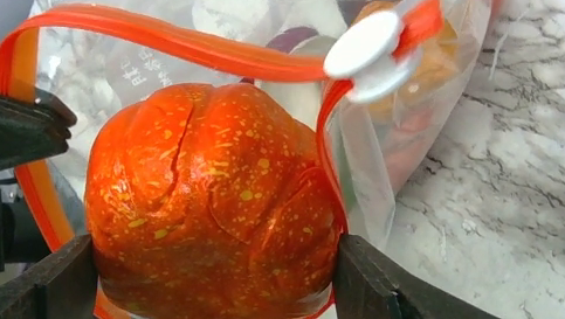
The z-distance from the camera to the spot at (509, 271) is 276 mm.
Comparing how far the spot at (243, 259) and the spot at (54, 306) are from the camera, the nearer is the spot at (54, 306).
Relative to the camera, the orange ball at (211, 207) sits at a depth of 117 mm.
The camera sees the white slider at (363, 50) at a depth of 119 mm.
The distance from the camera to the spot at (394, 292) is 97 mm.
Comparing the spot at (150, 134) with the spot at (445, 224), the nearer to the camera is the spot at (150, 134).
The spot at (173, 166) is at a depth of 118 mm.
